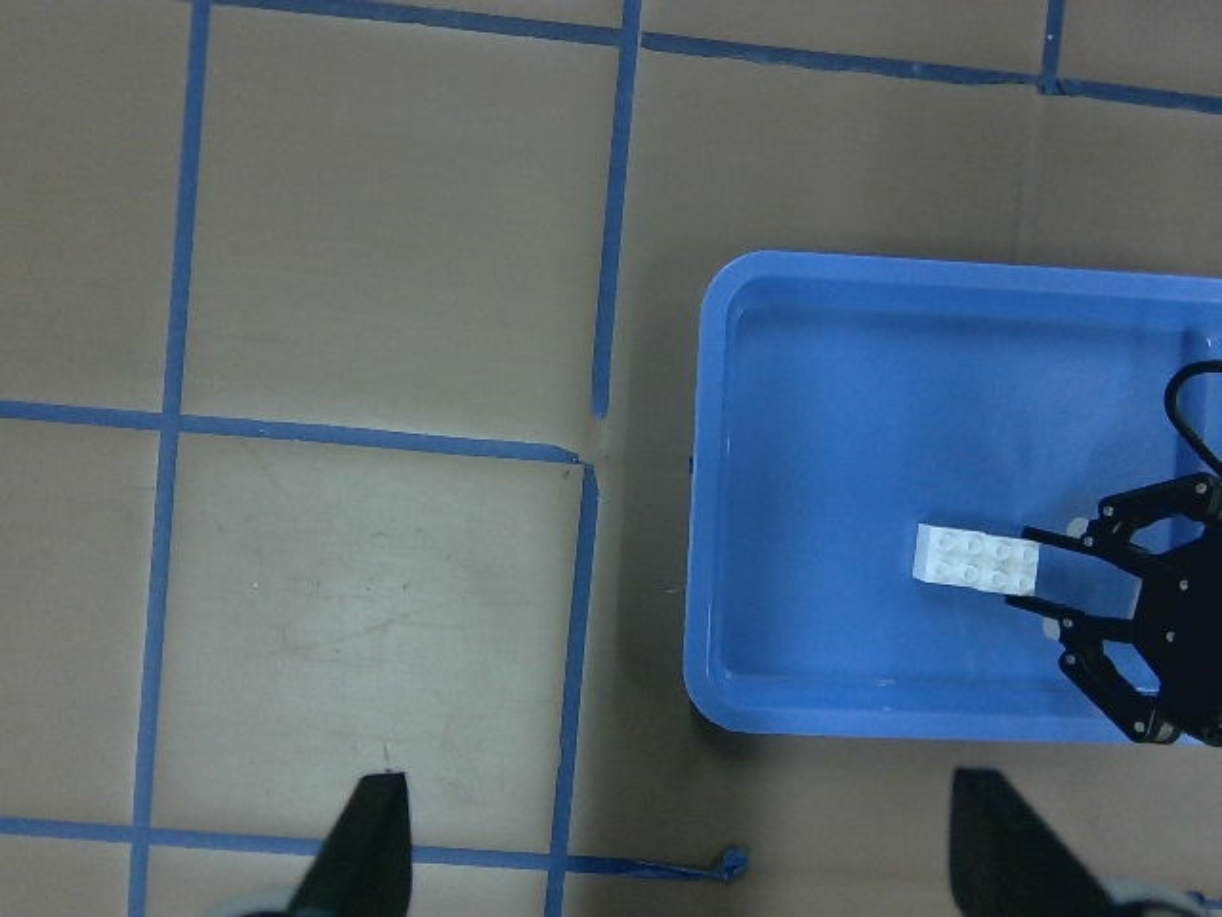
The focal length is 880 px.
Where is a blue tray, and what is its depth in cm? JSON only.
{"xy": [881, 396], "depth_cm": 51.8}
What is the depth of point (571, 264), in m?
0.509
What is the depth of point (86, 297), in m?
0.498
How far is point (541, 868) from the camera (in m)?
0.519
